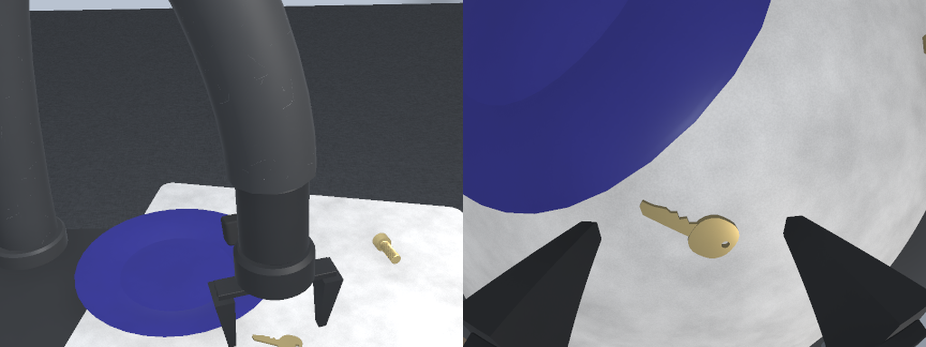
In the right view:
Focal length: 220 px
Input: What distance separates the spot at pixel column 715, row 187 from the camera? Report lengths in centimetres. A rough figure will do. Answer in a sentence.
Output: I'd estimate 9 cm.
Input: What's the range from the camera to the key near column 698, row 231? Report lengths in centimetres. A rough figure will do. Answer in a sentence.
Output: The key near column 698, row 231 sits about 10 cm away.
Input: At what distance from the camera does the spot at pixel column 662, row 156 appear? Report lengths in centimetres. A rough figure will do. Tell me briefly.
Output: Depth: 9 cm.
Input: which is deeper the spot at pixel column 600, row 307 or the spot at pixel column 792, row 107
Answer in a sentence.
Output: The spot at pixel column 600, row 307 is further away.
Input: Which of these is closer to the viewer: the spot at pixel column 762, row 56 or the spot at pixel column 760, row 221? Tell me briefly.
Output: Should be the spot at pixel column 762, row 56.
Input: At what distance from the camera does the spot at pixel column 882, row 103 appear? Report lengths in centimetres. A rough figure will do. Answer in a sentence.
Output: It's roughly 8 cm from the lens.
